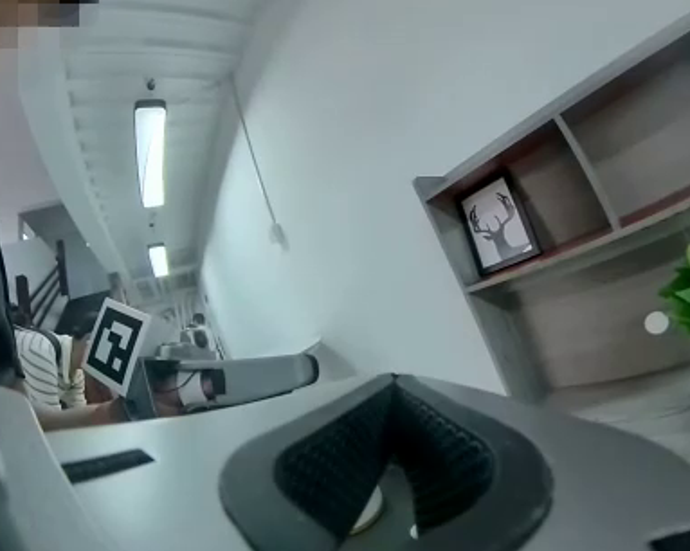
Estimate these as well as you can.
Of the spot at (314, 292) and the spot at (397, 94), which sits deeper in the scene?
=> The spot at (314, 292).
Of the spot at (283, 157) and the spot at (438, 442), which sits deeper in the scene?
=> The spot at (283, 157).
Of the spot at (613, 117) and the spot at (168, 137), which sits deeper in the scene?
=> The spot at (168, 137).
